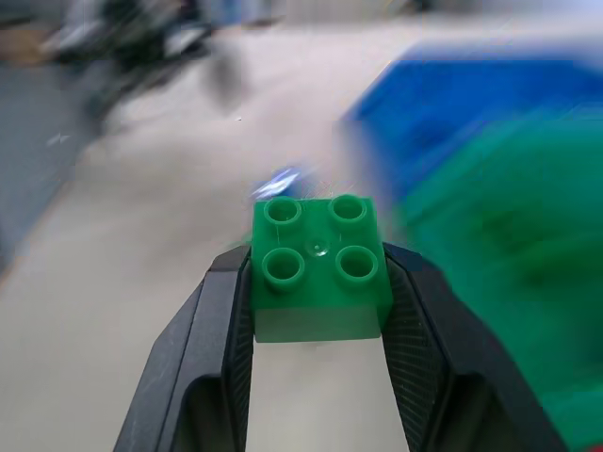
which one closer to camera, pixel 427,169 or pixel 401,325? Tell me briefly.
Pixel 401,325, I think.
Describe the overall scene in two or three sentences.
A gripper with two dark jaws holds a green toy block with four hollow round studs above a pale surface. Behind it, large blue and green shapes are blurred on the right, and a small shiny blue item lies near the middle. Dark, out-of-focus clutter is visible at the upper left.
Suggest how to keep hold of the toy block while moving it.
Keep steady, even pressure on opposite sides.
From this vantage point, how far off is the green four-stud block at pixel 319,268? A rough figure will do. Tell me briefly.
Close to 3 inches.
